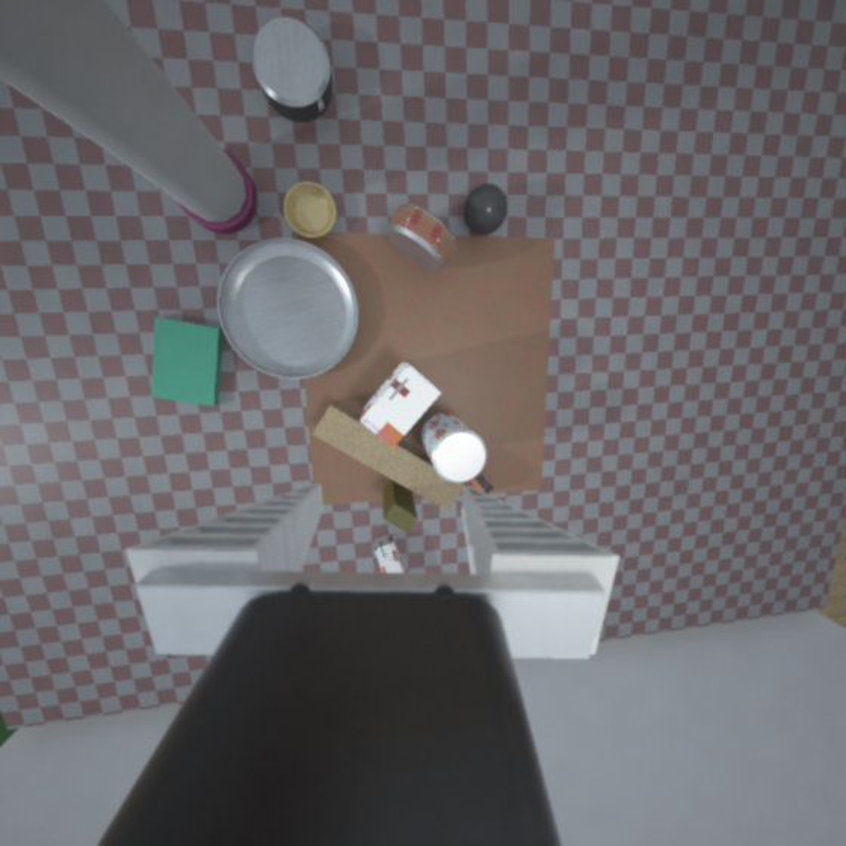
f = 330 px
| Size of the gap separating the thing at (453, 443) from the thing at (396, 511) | 0.07m |
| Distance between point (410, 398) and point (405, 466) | 0.12m |
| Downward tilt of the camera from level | 77 deg |
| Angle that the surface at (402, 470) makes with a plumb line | 90 deg |
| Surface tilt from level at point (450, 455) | 0 deg |
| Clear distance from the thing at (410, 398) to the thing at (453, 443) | 0.04m |
